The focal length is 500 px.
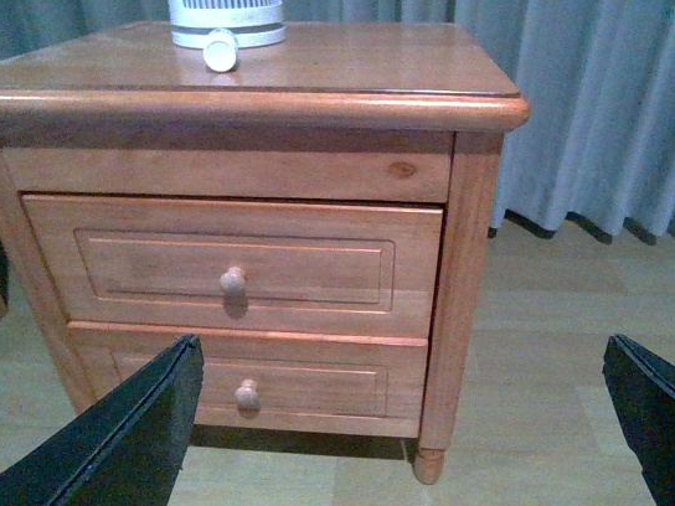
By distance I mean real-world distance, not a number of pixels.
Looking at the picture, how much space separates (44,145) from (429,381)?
1.428ft

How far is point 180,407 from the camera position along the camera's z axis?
92 mm

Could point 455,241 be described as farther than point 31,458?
Yes

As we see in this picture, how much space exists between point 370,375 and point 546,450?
0.326 meters

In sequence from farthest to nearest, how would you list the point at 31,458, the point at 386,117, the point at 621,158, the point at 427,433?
the point at 621,158 > the point at 427,433 > the point at 386,117 > the point at 31,458

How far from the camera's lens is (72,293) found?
1.726 ft

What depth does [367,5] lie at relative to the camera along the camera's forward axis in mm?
892

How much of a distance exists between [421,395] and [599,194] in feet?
2.568

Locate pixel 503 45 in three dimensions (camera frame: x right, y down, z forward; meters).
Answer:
(0.312, -0.391, 0.904)

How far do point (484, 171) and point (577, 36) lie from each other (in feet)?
2.243

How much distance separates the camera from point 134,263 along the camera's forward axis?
495mm

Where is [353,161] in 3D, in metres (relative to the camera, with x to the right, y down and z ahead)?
(0.013, -0.076, 0.410)

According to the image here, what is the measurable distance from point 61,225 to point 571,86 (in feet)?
2.967

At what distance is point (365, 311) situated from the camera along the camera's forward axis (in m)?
0.498

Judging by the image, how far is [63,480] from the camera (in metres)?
0.065

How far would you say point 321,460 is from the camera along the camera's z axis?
68.0 cm

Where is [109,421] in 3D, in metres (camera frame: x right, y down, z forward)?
(-0.034, 0.025, 0.076)

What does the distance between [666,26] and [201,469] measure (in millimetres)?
1079

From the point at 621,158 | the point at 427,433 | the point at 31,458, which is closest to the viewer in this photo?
the point at 31,458

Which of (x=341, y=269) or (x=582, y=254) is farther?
(x=582, y=254)

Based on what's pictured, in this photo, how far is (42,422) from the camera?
74.7 centimetres

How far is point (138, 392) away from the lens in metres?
0.082

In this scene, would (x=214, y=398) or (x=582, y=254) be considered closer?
(x=214, y=398)
